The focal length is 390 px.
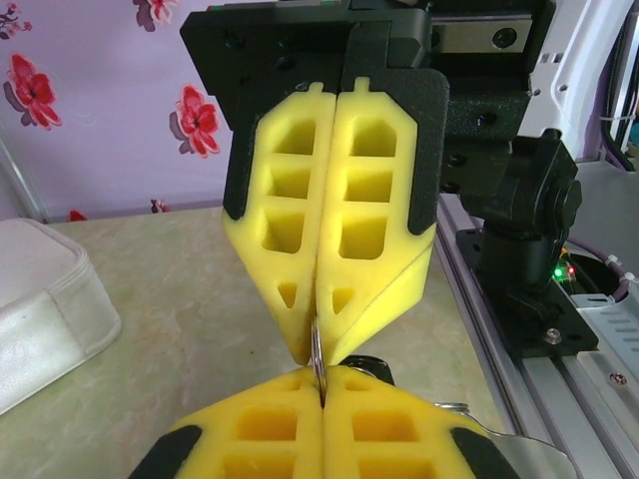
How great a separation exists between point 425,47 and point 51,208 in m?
0.863

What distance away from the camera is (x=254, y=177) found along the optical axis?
0.096m

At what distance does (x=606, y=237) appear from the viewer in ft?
1.465

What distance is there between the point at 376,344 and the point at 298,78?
11.48 inches

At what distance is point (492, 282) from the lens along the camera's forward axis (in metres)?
0.376

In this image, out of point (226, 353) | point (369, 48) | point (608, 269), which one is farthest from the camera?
point (608, 269)

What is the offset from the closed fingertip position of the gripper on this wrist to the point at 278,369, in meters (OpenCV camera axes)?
(-0.038, 0.085, 0.248)

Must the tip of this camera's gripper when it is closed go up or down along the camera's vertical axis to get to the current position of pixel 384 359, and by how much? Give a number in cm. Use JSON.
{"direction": "down", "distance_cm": 7.4}

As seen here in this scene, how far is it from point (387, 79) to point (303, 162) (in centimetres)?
2.9

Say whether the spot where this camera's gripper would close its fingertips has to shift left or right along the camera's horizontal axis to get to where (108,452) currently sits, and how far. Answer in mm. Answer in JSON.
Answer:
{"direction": "left", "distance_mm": 161}

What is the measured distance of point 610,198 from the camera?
0.524m

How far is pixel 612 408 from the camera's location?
0.889ft

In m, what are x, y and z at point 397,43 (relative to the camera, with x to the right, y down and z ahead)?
(0.019, -0.048, 0.096)

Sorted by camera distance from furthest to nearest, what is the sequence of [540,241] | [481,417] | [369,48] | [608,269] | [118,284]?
1. [118,284]
2. [608,269]
3. [540,241]
4. [481,417]
5. [369,48]

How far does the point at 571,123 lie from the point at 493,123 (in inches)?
9.50

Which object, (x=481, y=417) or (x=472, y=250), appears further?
(x=472, y=250)

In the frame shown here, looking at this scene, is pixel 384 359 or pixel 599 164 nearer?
pixel 384 359

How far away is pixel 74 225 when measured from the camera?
27.34 inches

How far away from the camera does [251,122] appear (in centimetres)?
9.9

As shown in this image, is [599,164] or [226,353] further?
[599,164]

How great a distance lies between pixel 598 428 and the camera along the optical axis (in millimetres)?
262

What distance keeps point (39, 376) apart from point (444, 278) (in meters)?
0.403

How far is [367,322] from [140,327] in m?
0.395

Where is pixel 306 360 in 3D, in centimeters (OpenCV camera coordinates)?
(-0.3, 2.7, 8.8)

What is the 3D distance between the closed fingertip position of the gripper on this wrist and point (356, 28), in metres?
0.084

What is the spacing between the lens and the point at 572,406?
278mm

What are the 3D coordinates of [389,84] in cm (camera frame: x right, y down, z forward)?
(1.7, -3.7, 9.3)
